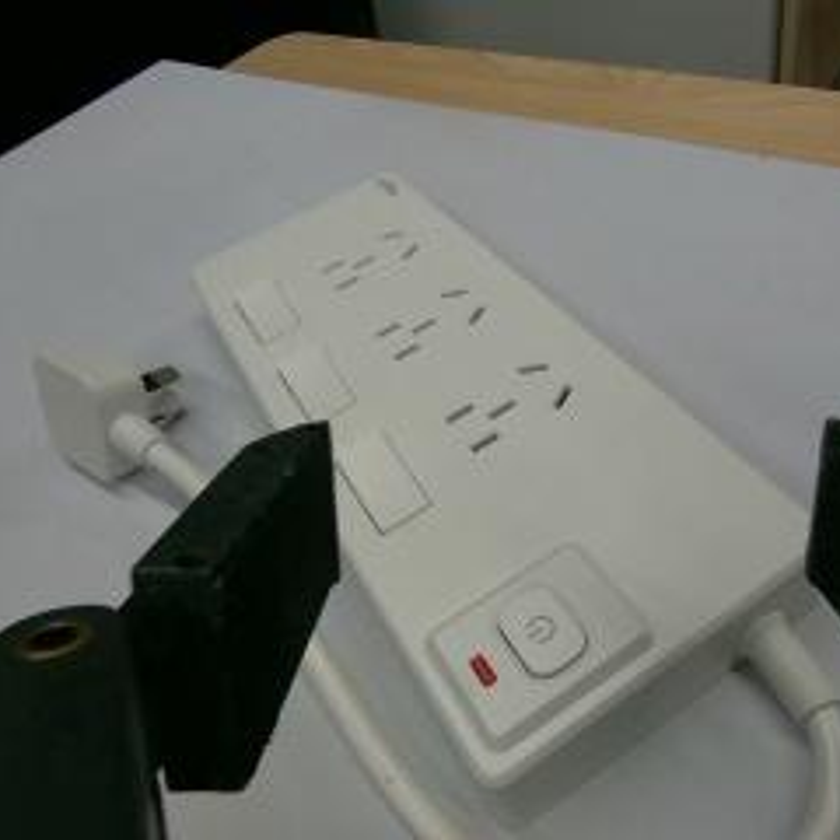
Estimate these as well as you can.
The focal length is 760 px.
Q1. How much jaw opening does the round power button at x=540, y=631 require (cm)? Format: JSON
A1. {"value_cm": 1.4}

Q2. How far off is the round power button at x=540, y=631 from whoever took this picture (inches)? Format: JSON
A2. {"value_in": 5.9}

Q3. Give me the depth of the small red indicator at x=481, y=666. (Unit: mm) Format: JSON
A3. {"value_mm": 146}

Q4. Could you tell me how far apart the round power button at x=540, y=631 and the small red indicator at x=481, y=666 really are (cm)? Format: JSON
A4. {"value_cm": 1.3}

